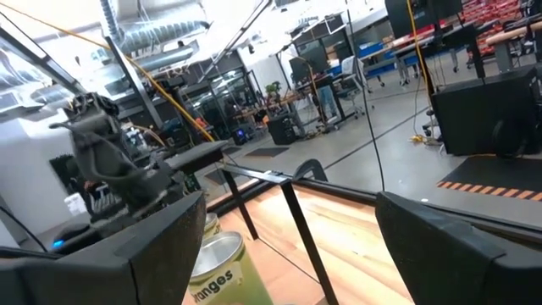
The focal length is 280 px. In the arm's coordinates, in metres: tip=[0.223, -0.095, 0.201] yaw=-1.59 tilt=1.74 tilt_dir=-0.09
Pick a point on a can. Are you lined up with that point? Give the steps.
Can: pixel (226, 283)
Spot straight below the gripper: below the picture
Error right in the picture ≈ -0.089 m
Error up in the picture ≈ 0.116 m
Picture right, in the arm's axes = (cos(yaw), sin(yaw)) = (cos(-1.59), sin(-1.59)) = (-0.019, -1.000)
Picture up, in the arm's axes = (-sin(yaw), cos(yaw)) = (1.000, -0.019)
Move = error right · picture right + error up · picture up = -0.089 · (-0.019, -1.000) + 0.116 · (1.000, -0.019) = (0.118, 0.087) m
Goal = tip + move = (0.223, -0.095) + (0.118, 0.087) = (0.341, -0.008) m
Distance to move = √(0.118² + 0.087²) = 0.147 m
Lined up (within 0.02 m)? 0.147 ≥ 0.02, so no
